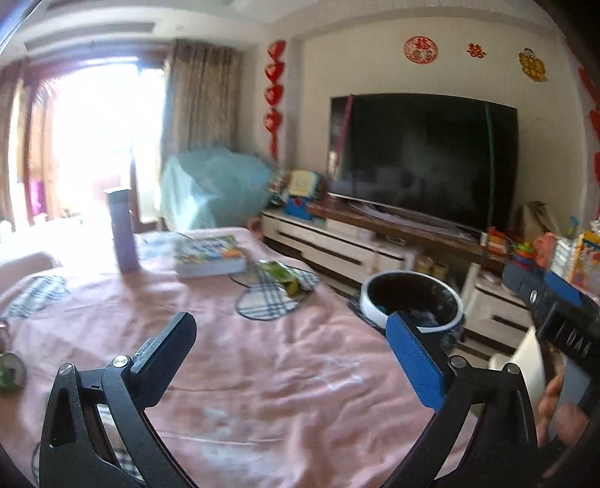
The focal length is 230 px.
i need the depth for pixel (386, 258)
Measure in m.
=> ~1.15 metres
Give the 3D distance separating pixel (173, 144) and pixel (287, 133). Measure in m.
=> ~1.24 metres
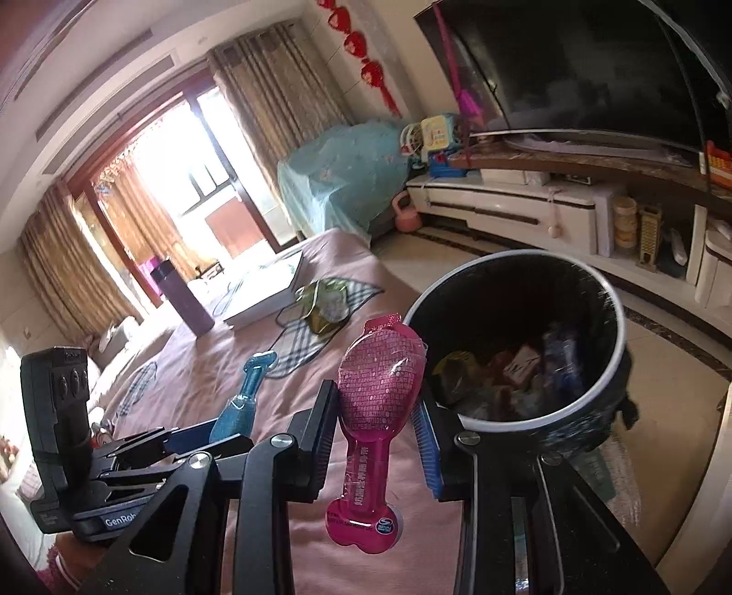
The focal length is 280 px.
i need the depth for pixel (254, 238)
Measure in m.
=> ~3.44 metres
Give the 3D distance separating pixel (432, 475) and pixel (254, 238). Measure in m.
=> ~3.88 metres
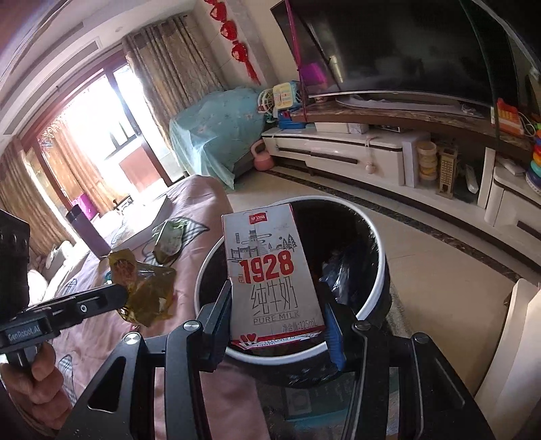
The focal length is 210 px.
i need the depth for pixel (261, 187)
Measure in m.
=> ~1.54 metres
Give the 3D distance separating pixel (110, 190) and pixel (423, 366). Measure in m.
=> ~4.22 metres
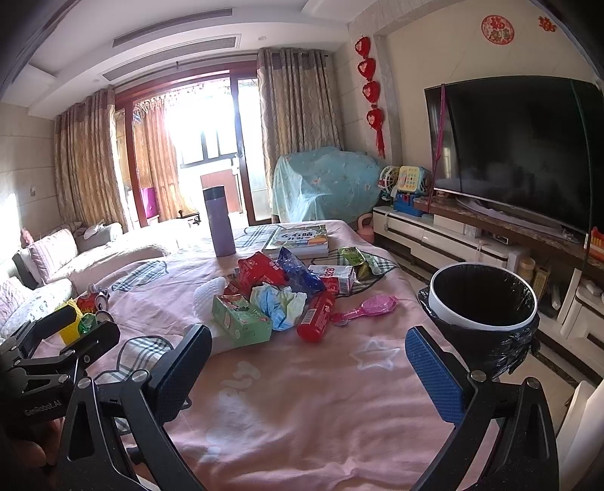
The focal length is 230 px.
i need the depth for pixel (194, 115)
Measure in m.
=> ~2.91 metres
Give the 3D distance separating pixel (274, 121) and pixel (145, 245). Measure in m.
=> ~1.83 metres
